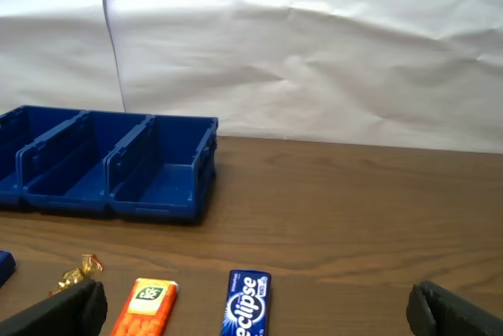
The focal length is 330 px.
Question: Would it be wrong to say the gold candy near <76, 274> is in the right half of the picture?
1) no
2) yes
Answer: 2

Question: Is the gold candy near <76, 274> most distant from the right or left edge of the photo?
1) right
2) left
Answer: 1

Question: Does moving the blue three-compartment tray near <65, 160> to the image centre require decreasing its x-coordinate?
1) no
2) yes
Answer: 1

